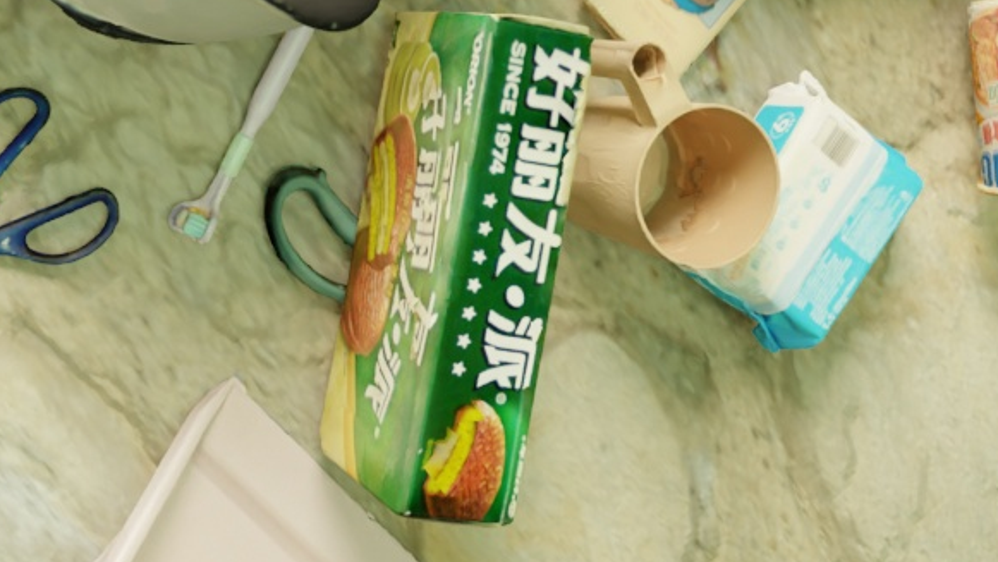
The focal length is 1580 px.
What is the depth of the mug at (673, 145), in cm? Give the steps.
Endpoints: (656, 45), (656, 256)
True size ≈ 11.2 cm
Size in pixels = 256 - 45 = 211 px
Depth = focal length × true size / size in pixels = 1580 × 11.2 / 211 = 83.9 cm
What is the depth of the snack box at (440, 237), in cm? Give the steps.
Endpoints: (498, 12), (407, 517)
True size ≈ 25.3 cm
Size in pixels = √((498 - 407)² + (517 - 12)²) = 513 px
Depth = focal length × true size / size in pixels = 1580 × 25.3 / 513 = 77.9 cm
